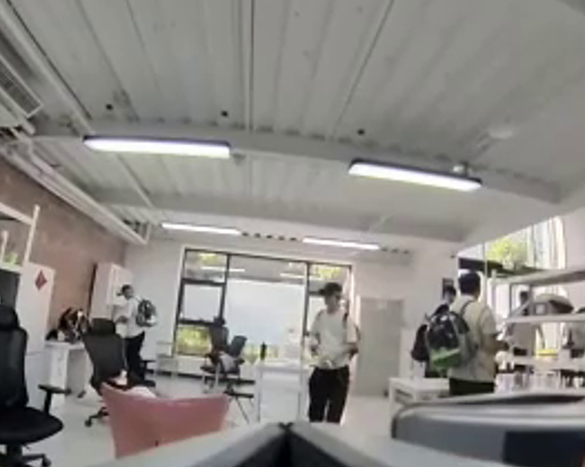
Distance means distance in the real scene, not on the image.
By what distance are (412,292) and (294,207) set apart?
2.39m

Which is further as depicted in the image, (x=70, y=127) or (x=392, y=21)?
(x=70, y=127)

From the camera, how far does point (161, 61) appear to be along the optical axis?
2115 mm

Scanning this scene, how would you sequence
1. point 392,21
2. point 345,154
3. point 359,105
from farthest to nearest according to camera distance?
point 345,154
point 359,105
point 392,21

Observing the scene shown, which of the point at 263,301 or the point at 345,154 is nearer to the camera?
the point at 345,154

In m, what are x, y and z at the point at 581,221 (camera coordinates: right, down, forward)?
(6.739, -0.425, 6.554)

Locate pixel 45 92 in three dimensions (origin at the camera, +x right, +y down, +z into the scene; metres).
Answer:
(-2.027, -1.224, 2.330)

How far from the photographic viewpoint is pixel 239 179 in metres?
3.96

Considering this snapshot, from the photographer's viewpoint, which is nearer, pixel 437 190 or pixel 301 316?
pixel 437 190

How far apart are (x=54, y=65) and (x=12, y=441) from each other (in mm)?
2531

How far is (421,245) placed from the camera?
5.15 m

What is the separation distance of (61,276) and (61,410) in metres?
1.79

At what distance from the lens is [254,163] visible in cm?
357.1

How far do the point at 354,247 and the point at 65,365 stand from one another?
4.32 m

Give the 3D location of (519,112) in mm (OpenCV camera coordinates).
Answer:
(1695, -936, 2229)

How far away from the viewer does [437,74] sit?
2054mm

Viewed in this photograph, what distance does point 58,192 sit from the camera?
11.454 ft

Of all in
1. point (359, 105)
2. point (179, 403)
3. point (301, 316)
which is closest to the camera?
point (179, 403)

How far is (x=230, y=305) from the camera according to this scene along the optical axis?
4.81 meters

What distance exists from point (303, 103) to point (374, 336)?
4.05 metres

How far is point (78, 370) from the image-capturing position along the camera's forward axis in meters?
3.50

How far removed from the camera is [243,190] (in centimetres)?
427.0

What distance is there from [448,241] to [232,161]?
3.35 metres
